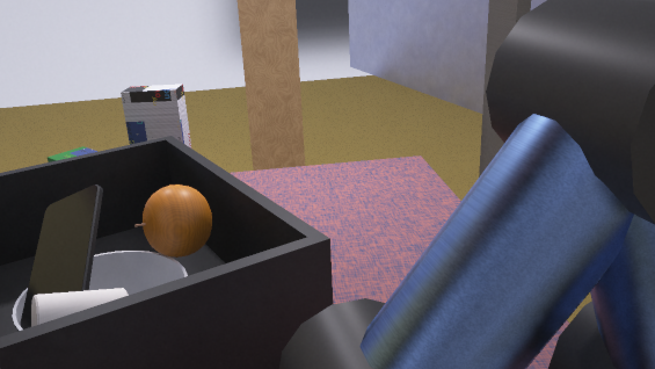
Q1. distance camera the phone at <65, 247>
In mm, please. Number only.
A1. 533

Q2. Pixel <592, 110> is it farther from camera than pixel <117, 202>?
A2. No.

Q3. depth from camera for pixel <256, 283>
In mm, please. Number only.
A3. 471

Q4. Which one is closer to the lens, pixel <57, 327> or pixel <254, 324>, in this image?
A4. pixel <57, 327>

